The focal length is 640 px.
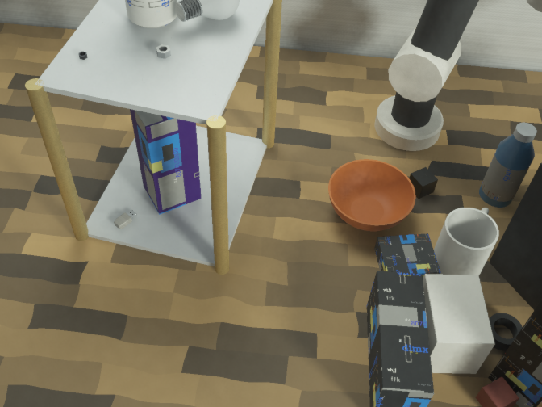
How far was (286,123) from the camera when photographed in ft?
3.809

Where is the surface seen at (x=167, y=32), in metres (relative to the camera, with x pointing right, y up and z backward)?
(-0.134, 0.221, -0.831)

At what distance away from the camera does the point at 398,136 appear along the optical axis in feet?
3.626

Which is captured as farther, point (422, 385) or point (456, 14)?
point (456, 14)

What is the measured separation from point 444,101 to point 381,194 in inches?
11.16

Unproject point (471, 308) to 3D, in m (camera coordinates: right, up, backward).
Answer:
(0.258, -0.135, -0.828)

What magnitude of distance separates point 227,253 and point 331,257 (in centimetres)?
16.7

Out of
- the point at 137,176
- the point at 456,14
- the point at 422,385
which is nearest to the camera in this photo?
the point at 422,385

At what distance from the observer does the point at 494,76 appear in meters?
1.268

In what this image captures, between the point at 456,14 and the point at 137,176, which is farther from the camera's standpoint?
the point at 137,176

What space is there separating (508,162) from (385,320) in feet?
1.140

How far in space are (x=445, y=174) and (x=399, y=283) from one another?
0.323 m

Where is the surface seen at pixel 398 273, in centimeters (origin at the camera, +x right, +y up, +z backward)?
(16.8, -9.3, -85.1)

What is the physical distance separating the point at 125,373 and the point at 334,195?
16.32 inches

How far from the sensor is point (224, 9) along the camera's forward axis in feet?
2.690

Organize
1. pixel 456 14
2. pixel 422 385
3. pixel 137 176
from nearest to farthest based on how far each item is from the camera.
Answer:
pixel 422 385, pixel 456 14, pixel 137 176

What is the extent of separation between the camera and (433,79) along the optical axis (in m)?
1.003

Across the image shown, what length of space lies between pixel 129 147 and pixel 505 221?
63.5 cm

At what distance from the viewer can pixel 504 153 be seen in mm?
978

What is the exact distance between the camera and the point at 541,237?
0.860 meters

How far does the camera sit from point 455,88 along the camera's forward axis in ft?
4.069

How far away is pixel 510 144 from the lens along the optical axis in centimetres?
96.9
